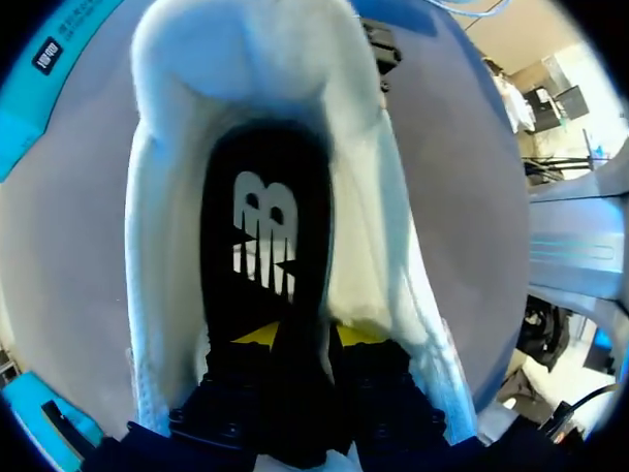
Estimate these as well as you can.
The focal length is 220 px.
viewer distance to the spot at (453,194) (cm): 16
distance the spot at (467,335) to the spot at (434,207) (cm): 14
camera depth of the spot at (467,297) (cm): 16
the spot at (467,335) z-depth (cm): 16
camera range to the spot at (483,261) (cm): 16
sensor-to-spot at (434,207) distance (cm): 15
